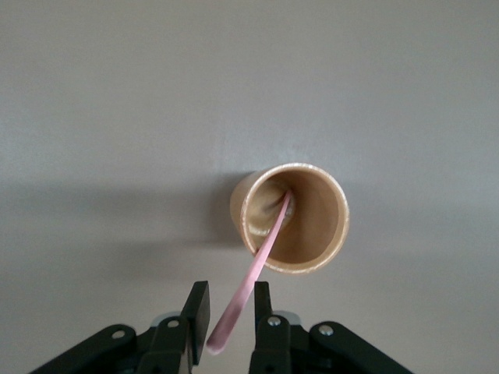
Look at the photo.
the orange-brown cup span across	8 cm
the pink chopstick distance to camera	19 cm
